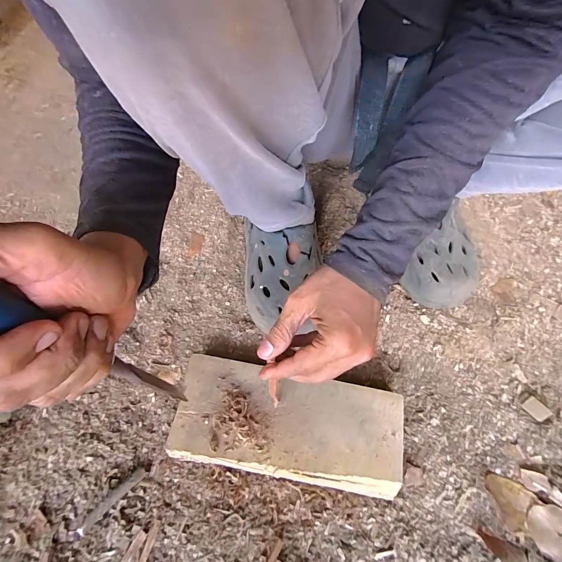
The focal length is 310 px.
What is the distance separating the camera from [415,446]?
1.229 ft

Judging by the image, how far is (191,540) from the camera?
32.7 cm

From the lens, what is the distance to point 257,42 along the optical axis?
12.9cm

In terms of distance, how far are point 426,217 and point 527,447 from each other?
0.332m

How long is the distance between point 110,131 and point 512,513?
568mm

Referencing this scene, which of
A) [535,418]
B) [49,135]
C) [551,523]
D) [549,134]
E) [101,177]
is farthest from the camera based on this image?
[49,135]

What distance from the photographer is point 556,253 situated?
526mm

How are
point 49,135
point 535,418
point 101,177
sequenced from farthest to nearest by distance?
point 49,135, point 535,418, point 101,177

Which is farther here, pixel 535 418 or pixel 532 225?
pixel 532 225

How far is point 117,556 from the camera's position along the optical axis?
0.321m

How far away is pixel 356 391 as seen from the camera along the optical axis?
0.375 m

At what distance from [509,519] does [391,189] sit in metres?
0.385

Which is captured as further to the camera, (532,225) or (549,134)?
(532,225)

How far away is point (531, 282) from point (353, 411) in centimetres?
37.3

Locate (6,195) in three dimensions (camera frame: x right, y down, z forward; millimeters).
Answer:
(-507, -158, 575)

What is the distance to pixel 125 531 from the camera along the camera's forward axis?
32.9 cm

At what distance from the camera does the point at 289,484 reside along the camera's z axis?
35.1 cm

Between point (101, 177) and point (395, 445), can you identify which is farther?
point (395, 445)

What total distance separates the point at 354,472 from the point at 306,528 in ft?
0.260

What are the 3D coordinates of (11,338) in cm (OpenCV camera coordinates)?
(-11.5, 2.5, 13.3)

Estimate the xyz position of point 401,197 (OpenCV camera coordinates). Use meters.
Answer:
(0.103, -0.072, 0.267)

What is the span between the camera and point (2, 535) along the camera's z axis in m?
0.332

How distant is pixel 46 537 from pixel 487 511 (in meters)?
0.481
